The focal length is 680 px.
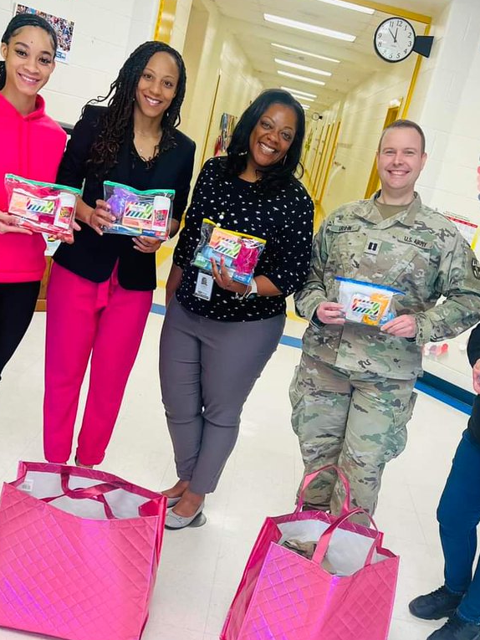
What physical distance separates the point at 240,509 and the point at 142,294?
40.0 inches

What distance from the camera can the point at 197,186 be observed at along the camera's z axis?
2187 millimetres

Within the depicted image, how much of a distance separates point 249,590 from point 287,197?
3.80 feet

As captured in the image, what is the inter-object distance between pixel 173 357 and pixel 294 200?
66 centimetres

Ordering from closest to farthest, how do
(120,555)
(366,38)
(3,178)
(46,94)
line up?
(120,555) → (3,178) → (46,94) → (366,38)

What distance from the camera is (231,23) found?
9.82 meters

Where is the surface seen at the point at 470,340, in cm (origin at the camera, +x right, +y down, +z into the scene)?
(74, 7, 213)

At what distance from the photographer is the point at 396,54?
5736mm

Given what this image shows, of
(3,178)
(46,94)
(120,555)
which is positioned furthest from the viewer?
(46,94)

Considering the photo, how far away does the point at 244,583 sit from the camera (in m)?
1.88

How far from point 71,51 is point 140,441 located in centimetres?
315

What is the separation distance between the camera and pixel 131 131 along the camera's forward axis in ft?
7.06

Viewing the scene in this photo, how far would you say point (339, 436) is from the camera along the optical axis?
2237mm

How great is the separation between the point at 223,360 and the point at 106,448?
0.96 meters

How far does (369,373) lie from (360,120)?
914 cm

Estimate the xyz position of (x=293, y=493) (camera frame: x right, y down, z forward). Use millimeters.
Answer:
(235, 768, 2950)

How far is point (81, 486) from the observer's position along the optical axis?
193 cm

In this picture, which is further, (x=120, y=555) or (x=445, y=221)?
(x=445, y=221)

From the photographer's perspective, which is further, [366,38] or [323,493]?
[366,38]

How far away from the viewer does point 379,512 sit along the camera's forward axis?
2990 mm

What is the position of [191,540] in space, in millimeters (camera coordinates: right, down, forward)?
(-178, 802, 2426)

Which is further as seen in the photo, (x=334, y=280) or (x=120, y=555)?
(x=334, y=280)

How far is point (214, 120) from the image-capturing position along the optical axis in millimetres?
11016
